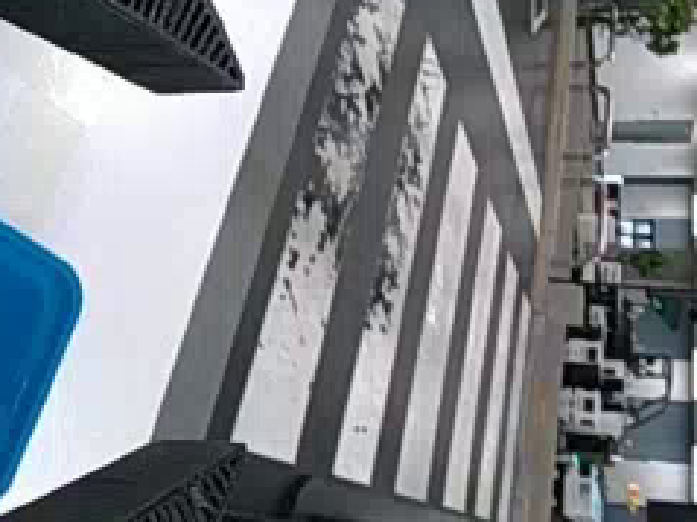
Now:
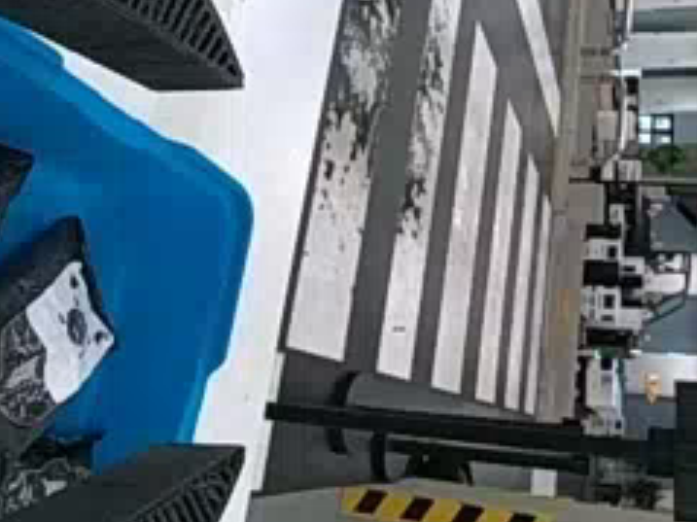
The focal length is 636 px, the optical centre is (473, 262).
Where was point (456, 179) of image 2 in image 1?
[431, 274]
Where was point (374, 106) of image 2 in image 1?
[347, 198]
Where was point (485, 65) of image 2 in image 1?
[466, 164]
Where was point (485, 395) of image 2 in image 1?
[454, 502]
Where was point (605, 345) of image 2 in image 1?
[584, 451]
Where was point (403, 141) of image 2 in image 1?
[376, 234]
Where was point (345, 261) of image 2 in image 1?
[305, 354]
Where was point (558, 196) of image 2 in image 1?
[538, 296]
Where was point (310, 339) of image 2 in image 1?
[259, 438]
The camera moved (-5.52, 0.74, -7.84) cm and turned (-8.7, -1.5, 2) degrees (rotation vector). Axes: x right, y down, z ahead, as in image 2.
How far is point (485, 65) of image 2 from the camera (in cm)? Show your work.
Match in image 1: (466, 164)
Lens distortion: small
Corrected for the turn = (466, 164) rotated by (8.7, 1.5, -2) degrees = (477, 62)
Disparity in x = 477 - 485 = -8 px, too small to triangulate
Depth ~ 407.3 cm
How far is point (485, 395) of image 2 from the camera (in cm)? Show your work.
Match in image 1: (454, 502)
Lens distortion: small
Corrected for the turn = (454, 502) rotated by (8.7, 1.5, -2) degrees = (478, 397)
Disparity in x = 478 - 485 = -7 px, too small to triangulate
Depth ~ 448.0 cm
